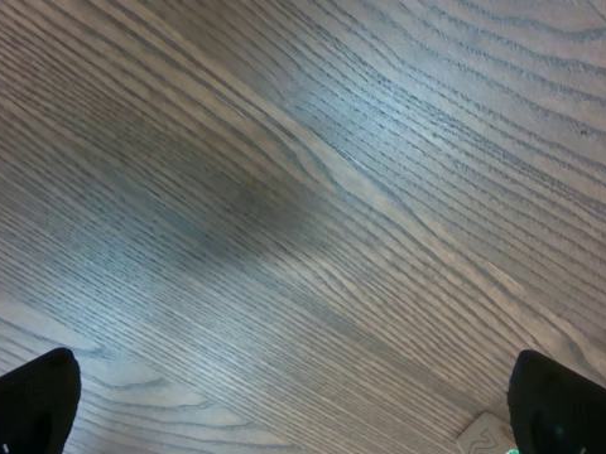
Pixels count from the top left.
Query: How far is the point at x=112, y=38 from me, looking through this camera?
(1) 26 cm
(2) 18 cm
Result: (2)
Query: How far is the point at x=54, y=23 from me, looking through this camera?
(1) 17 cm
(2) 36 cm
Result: (1)
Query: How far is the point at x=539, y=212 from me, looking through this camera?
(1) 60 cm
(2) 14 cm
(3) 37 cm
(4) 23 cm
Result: (4)
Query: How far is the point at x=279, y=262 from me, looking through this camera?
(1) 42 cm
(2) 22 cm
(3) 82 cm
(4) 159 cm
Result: (2)
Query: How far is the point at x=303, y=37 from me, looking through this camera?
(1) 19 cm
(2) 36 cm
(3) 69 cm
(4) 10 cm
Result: (1)
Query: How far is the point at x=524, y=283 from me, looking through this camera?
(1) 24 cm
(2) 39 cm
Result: (1)
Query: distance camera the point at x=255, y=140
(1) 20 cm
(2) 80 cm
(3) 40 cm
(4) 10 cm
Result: (1)
